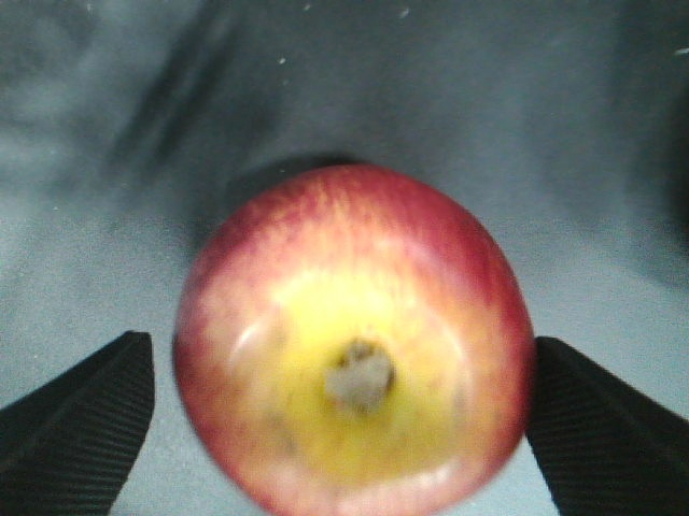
(1) Depth reading at the surface at (381, 383)? [mm] A rough figure will do. Return JSON.
Solution: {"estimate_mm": 96}
(2) Now determine: the surface at (248, 420) or the surface at (484, 151), which is farther from the camera? Return JSON.
Solution: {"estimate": "surface at (484, 151)"}
(3) closer to camera: the surface at (332, 165) or the surface at (242, 400)? Return JSON.
Solution: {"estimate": "surface at (242, 400)"}
